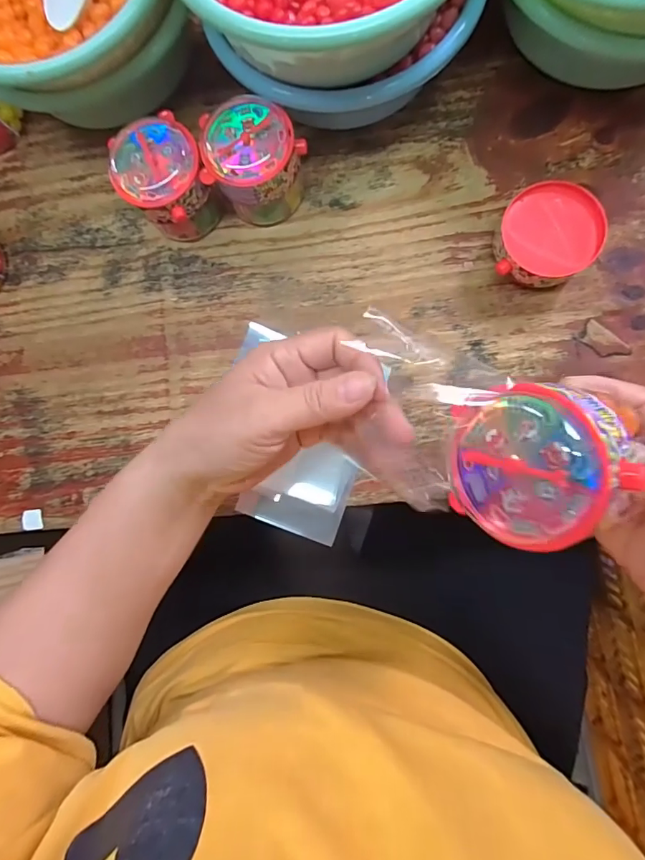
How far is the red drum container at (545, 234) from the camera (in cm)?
32.7
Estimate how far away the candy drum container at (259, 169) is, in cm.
34.3
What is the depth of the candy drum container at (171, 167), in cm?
34.7
